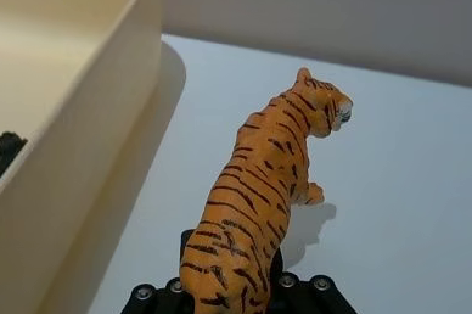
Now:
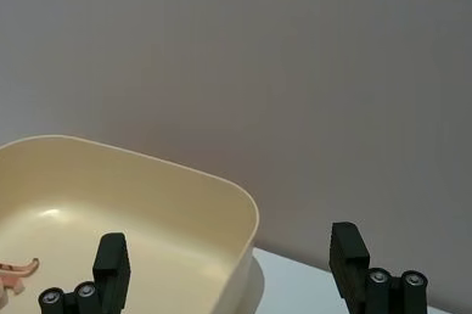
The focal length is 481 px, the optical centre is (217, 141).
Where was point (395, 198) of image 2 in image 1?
out of view
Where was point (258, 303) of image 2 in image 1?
[179, 95]
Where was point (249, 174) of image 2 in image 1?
out of view
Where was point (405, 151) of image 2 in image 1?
out of view
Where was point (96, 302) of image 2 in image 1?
on the gripper
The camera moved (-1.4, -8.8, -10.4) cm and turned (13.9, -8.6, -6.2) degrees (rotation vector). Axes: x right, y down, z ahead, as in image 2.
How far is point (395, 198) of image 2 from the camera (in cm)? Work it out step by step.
Match in image 1: out of view, so can't triangulate
Depth ≈ 35.5 cm
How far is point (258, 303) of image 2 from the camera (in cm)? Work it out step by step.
Match in image 1: (179, 95)
Lens distortion: small
Corrected for the turn = (179, 95) rotated by (-13.9, 8.6, 6.2) degrees = (250, 212)
Parallax in y = 212 - 303 = -91 px
Pixels from centre = 212 - 141 = 71 px
Depth = (focal length × move down - pixels from centre × move ahead) / parallax = (481 × (-8.8) - 71 × (-10.4)) / (-91) = (-4232.8 - (-738.4)) / (-91) = -3494.4 / (-91) = 38.4 cm
